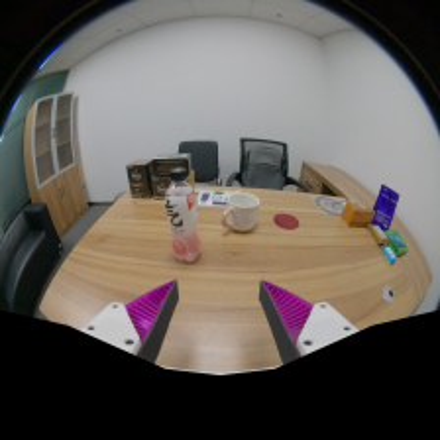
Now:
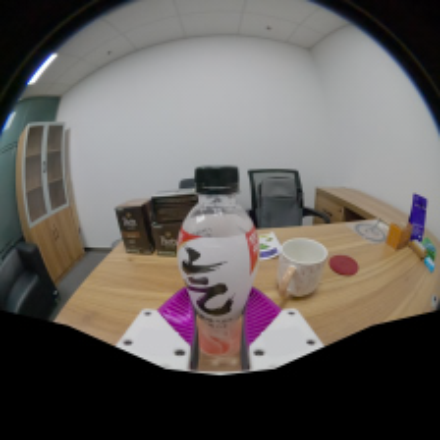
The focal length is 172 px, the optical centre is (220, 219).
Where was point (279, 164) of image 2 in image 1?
[273, 135]
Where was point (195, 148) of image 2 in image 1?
[196, 114]
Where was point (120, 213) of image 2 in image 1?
[130, 169]
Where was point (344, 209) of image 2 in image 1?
[322, 184]
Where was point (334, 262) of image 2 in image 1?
[279, 217]
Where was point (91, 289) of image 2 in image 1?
[105, 222]
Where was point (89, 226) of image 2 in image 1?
[93, 182]
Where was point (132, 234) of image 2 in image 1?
[137, 184]
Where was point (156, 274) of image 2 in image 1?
[151, 210]
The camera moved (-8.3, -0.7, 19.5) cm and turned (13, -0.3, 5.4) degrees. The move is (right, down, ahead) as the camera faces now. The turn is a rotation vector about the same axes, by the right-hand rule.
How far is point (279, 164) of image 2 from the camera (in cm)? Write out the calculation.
Match in image 1: (273, 135)
Lens distortion: too large to triangulate
Estimated depth ≈ 155.2 cm
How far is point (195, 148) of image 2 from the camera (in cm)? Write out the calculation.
Match in image 1: (196, 114)
Lens distortion: too large to triangulate
Estimated depth ≈ 150.1 cm
